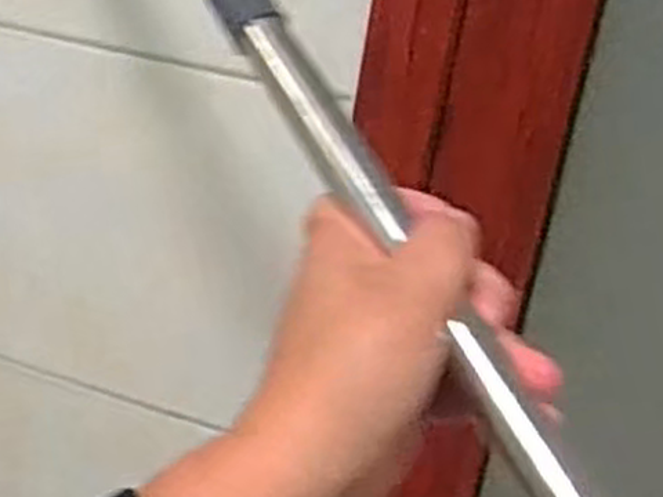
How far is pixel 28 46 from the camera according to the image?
0.838m

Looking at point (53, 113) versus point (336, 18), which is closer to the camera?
point (336, 18)

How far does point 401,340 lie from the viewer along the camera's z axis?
1.180 ft

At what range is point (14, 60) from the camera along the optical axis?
0.843 m

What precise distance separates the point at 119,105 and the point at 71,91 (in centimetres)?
4.3

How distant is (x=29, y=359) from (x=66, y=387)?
43 millimetres

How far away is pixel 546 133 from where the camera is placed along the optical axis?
0.744 metres

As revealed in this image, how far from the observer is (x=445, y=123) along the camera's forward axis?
0.754 meters

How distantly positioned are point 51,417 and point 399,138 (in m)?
0.428

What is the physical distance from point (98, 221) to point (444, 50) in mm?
317

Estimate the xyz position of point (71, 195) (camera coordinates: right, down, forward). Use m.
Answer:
(-0.215, -0.044, 0.871)

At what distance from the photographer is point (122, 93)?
83.2cm

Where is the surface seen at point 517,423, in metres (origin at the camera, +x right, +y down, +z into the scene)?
(0.060, 0.057, 0.361)

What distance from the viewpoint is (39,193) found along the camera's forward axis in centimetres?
88.0

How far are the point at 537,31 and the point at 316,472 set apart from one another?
0.452 metres

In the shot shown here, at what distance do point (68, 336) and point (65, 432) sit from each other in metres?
0.101

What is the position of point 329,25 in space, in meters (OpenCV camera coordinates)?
(-0.003, -0.155, 0.758)

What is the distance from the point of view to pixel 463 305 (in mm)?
386

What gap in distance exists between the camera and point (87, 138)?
85.2 cm
